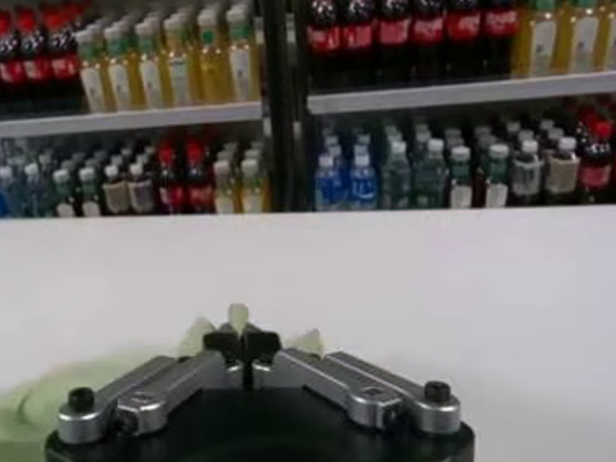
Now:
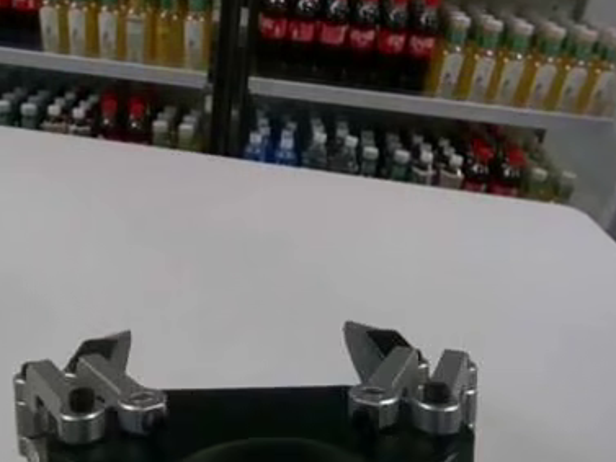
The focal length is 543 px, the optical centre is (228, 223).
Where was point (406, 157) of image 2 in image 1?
[504, 151]
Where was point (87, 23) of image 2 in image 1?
[129, 76]
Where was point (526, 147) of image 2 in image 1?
out of view
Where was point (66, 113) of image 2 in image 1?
[124, 171]
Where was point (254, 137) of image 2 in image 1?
[324, 161]
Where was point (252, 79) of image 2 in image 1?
[311, 98]
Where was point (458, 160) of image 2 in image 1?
[569, 143]
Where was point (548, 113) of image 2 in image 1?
out of view
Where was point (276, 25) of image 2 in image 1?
[329, 35]
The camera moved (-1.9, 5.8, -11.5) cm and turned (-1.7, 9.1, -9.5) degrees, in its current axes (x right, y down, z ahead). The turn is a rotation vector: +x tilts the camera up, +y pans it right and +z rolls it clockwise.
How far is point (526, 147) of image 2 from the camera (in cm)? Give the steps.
In image 1: out of view, so can't triangulate
Estimated depth ≈ 147.8 cm
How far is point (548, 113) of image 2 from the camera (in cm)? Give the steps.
In image 1: out of view, so can't triangulate
Estimated depth ≈ 128.2 cm
